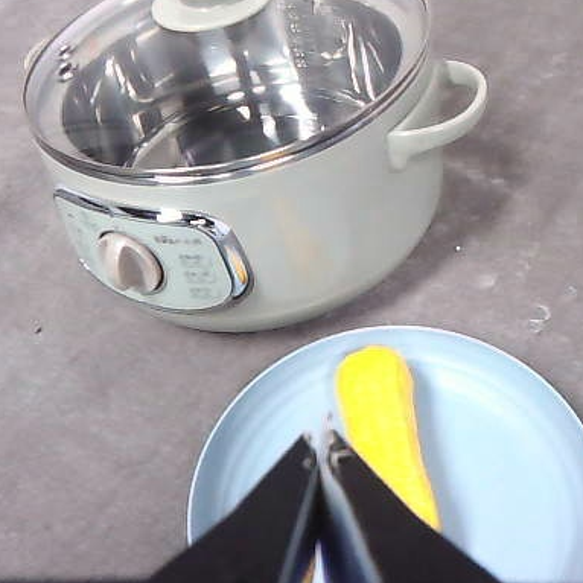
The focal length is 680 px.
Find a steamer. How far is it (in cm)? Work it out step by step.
Position in the image: (279, 245)
Opposite edges: (78, 256), (428, 5)
Size in pixels = sqrt((428 - 78)**2 + (256 - 5)**2) = 431 px
Real size ~ 24.5 cm
Depth = focal length * real size / size in pixels = 680 * 24.5 / 431 = 38.7 cm
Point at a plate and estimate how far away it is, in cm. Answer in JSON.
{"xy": [507, 474], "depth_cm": 34.9}
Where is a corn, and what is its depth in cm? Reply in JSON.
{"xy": [384, 426], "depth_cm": 33.7}
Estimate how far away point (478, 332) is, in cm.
41.3
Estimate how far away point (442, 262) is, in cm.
45.3
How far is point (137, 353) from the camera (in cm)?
44.3
